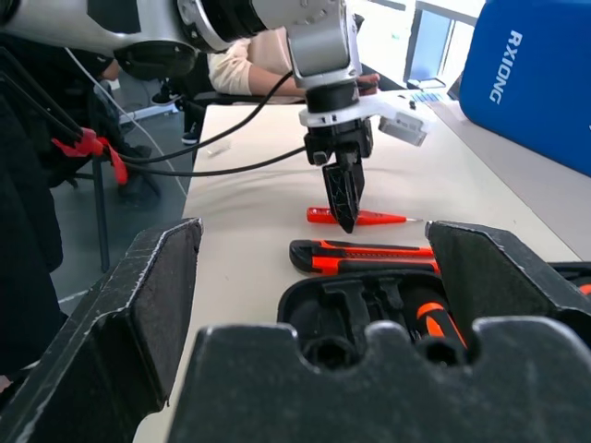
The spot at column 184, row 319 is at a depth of 83 millimeters.
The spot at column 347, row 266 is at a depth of 310 millimeters.
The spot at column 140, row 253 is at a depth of 68 millimeters.
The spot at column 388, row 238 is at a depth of 364 millimeters.
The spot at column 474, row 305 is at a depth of 79 millimeters.
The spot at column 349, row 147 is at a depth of 325 millimeters.
